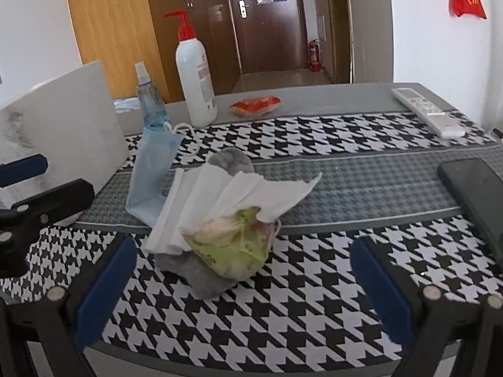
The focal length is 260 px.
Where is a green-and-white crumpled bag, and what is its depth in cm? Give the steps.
Pixel: (232, 248)
Opposite edges: (224, 216), (255, 271)
Size in the image = √((255 − 224)² + (271 − 216)²) = 63 px
Real size ≈ 4.2 cm
Distance = focal length × real size / size in the image = 260 × 4.2 / 63 = 17.3 cm
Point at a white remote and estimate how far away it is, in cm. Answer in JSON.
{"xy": [427, 112], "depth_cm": 32.5}
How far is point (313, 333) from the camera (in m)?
0.138
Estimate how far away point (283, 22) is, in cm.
337.3
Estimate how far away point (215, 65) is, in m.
2.532
